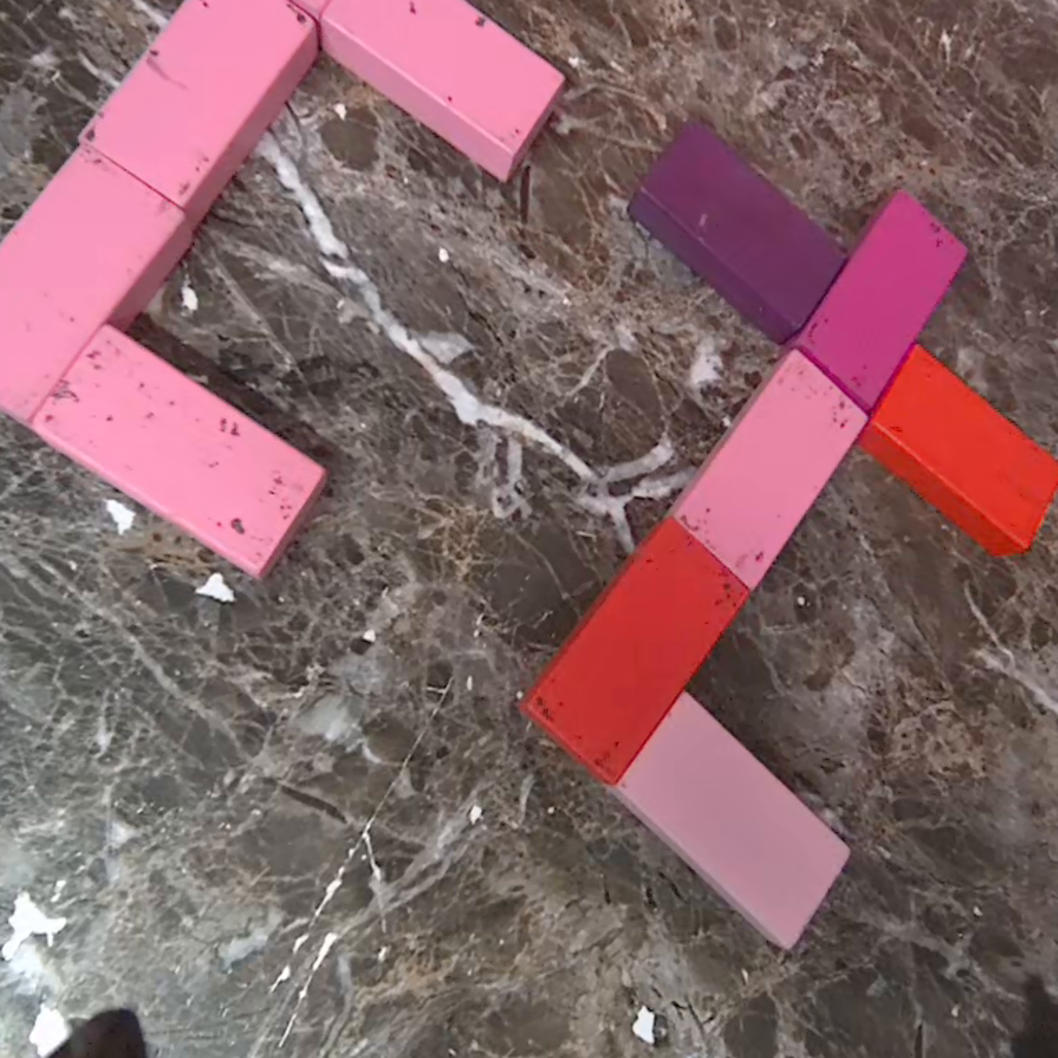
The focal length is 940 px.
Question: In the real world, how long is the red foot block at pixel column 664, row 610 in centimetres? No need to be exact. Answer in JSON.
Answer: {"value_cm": 6}

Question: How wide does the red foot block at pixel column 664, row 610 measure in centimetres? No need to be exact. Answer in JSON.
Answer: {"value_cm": 3}

